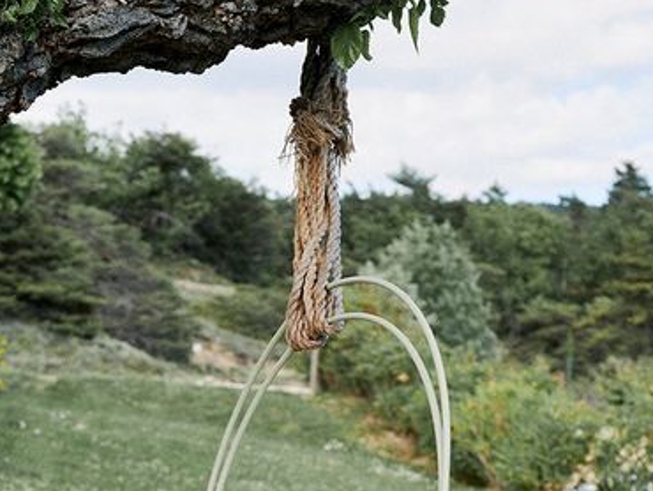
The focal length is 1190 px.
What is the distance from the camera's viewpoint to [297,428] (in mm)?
20047

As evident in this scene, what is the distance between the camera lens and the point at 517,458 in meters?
14.0

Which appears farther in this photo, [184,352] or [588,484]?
[184,352]

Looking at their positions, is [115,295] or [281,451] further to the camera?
[115,295]

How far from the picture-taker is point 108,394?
70.2 feet

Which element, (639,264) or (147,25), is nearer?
(147,25)

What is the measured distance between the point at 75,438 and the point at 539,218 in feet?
84.2

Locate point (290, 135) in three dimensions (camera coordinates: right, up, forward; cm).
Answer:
(-11, 33, 350)

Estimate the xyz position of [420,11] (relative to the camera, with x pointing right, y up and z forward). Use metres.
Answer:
(0.26, 0.65, 3.32)

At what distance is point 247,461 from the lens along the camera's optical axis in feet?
51.6

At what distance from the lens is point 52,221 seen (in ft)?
99.8

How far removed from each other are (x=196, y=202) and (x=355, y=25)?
34.9 meters

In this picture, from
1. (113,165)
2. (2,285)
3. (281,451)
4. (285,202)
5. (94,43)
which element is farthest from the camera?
(285,202)

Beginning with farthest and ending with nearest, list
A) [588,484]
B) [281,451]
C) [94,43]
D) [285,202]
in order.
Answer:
[285,202], [281,451], [588,484], [94,43]

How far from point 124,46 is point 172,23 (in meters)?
0.13

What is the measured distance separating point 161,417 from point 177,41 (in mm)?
17767

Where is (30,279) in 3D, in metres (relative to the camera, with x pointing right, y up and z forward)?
(-7.08, -0.83, 28.25)

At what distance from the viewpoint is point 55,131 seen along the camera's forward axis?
37.5 m

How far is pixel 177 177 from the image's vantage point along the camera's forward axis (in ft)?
124

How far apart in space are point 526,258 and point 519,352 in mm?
3708

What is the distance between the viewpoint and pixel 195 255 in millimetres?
39486

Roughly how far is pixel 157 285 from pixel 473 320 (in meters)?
10.3

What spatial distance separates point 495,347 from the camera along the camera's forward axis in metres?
26.0
